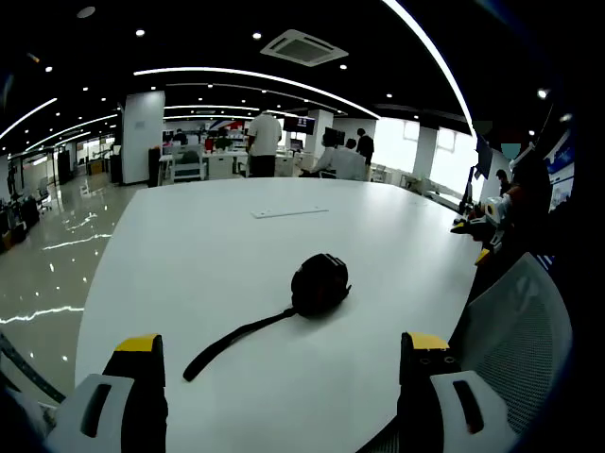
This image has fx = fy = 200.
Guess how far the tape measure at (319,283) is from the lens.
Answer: 0.9 feet.
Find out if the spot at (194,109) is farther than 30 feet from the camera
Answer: No.
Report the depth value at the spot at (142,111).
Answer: 10.7 feet.
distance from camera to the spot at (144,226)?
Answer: 1.6 feet.
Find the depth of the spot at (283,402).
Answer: 0.6 feet.
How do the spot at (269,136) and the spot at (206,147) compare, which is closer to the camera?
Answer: The spot at (269,136).
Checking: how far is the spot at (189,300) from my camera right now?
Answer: 0.9 feet.
